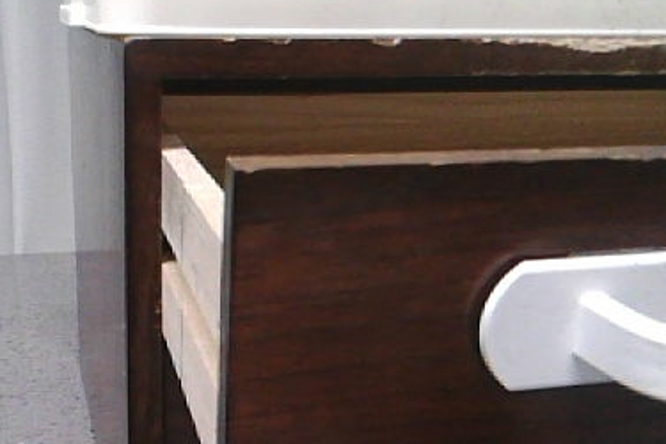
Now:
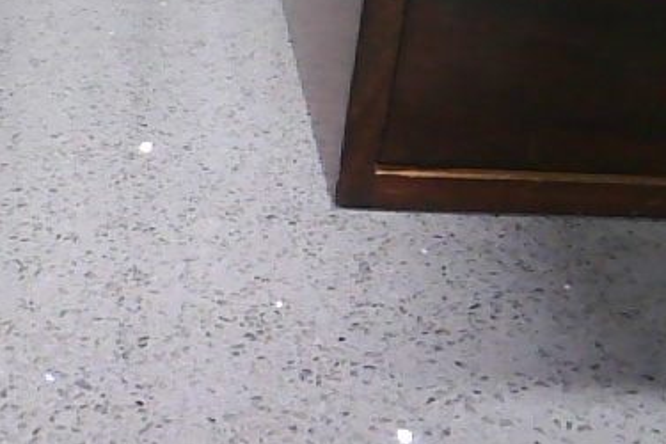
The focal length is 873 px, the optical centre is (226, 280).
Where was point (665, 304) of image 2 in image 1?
out of view
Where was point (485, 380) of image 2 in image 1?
out of view
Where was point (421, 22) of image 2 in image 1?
out of view
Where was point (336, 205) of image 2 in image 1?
out of view
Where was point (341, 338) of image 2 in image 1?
out of view
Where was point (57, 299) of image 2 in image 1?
out of view
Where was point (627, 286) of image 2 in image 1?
out of view
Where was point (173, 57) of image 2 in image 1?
out of view
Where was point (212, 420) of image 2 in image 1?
out of view
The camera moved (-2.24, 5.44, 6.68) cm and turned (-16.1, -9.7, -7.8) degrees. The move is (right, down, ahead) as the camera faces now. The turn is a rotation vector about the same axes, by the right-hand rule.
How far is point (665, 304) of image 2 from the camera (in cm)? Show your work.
In image 1: out of view, so can't triangulate
Depth ~ 24.6 cm
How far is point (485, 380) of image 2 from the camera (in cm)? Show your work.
In image 1: out of view, so can't triangulate
Depth ~ 21.6 cm
